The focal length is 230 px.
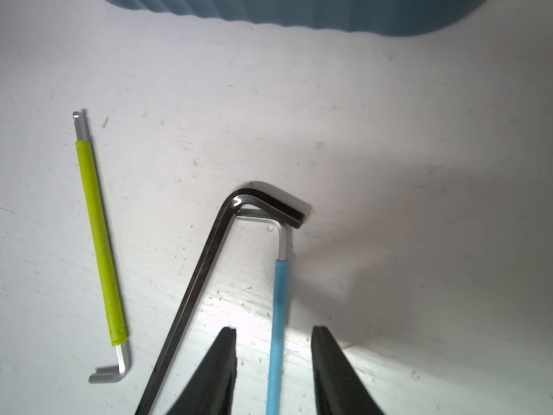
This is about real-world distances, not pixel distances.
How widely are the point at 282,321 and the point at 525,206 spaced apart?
120 millimetres

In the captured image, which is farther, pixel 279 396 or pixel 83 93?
pixel 83 93

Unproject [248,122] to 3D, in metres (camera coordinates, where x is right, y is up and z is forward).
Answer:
(-0.015, 0.043, 0.125)

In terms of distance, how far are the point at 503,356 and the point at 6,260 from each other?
30.5 cm

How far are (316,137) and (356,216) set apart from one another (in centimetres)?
4.2

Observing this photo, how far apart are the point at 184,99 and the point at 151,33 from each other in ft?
0.147

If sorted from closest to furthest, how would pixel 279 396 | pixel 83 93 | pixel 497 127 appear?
pixel 497 127 → pixel 279 396 → pixel 83 93

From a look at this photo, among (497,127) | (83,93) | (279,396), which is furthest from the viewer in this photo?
(83,93)

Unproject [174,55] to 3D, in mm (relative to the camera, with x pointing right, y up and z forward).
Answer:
(-60, 83, 134)

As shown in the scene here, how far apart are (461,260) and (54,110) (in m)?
0.255

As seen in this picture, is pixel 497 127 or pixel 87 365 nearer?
pixel 497 127

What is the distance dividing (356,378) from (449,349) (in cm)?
7.0

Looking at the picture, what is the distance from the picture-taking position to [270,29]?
122 millimetres

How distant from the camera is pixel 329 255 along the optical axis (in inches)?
4.68

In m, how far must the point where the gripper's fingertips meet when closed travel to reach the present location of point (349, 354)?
0.048

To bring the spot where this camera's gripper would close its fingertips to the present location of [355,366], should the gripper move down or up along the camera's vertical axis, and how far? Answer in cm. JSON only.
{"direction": "down", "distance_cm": 2.4}

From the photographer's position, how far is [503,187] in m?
0.103

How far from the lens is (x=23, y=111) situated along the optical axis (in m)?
0.160

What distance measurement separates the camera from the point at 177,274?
137mm

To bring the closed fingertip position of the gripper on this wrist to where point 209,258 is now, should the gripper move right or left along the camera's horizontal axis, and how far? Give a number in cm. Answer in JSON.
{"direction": "left", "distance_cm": 3.6}

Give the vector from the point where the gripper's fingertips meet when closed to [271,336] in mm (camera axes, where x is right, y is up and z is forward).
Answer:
(-1, -15, 30)

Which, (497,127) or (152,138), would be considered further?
(152,138)

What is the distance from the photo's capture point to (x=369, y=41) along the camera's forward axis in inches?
4.42

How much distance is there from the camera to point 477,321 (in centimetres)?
10.6

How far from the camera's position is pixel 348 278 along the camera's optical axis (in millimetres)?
117

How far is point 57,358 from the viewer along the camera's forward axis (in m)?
0.158

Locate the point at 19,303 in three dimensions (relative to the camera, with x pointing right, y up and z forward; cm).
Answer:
(-18.6, -6.4, 16.4)
